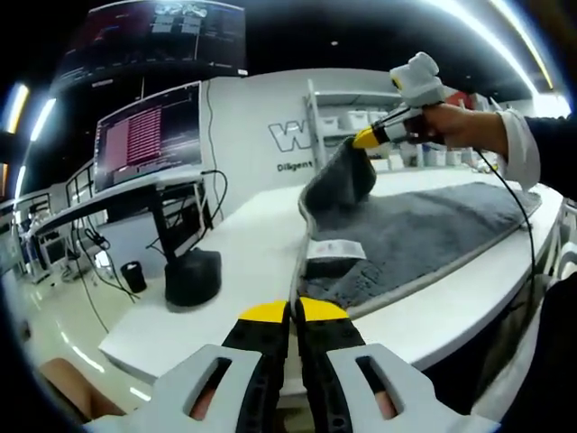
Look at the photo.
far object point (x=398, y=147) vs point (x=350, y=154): point (x=398, y=147)
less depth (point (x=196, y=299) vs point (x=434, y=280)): point (x=434, y=280)
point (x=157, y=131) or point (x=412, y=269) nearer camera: point (x=412, y=269)
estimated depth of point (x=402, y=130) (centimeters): 22.1
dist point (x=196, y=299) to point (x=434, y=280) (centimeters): 20.3
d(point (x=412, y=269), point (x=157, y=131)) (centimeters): 52.6
